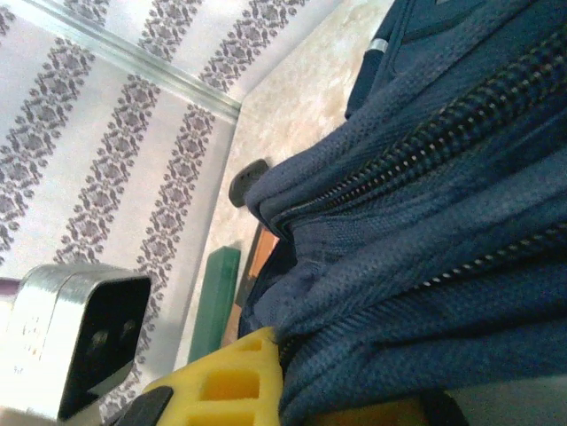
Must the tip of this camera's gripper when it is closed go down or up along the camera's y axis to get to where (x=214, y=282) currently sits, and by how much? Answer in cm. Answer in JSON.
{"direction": "down", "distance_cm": 6.2}

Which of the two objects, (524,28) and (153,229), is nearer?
(524,28)

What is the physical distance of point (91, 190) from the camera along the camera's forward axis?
0.650m

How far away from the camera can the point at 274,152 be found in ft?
1.815

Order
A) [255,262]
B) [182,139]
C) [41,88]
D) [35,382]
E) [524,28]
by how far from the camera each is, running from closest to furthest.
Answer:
1. [524,28]
2. [35,382]
3. [255,262]
4. [41,88]
5. [182,139]

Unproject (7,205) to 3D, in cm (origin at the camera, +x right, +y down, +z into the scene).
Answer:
(-46.2, -1.9, 57.6)

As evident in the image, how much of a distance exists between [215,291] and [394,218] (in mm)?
471

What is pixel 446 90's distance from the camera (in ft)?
0.183

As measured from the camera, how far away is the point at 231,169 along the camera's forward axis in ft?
2.292

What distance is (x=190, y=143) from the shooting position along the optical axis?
77.7cm

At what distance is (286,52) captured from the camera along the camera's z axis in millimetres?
653

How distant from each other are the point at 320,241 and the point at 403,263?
0.080 feet

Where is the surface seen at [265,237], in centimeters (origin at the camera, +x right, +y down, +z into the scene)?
(-2.3, 2.6, 44.4)

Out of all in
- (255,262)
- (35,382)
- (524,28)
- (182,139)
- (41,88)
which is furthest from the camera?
(182,139)

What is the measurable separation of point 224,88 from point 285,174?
2.529ft

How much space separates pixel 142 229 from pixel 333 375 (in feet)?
2.288

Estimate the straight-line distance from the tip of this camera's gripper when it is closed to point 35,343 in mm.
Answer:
74

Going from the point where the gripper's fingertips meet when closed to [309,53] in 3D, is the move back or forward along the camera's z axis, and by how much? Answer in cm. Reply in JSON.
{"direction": "forward", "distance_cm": 46.7}

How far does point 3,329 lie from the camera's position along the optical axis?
10.3 cm

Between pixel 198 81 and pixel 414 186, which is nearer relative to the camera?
pixel 414 186

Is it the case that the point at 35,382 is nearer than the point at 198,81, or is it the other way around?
the point at 35,382

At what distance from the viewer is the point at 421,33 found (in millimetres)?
270

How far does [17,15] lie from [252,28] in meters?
0.428

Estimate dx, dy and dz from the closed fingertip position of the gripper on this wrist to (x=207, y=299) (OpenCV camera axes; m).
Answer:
(-0.114, 0.088, 0.425)

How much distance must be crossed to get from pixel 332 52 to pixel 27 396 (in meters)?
0.505

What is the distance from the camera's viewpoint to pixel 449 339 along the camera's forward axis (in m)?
0.052

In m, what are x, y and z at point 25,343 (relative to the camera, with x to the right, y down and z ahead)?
(-0.076, 0.037, 0.102)
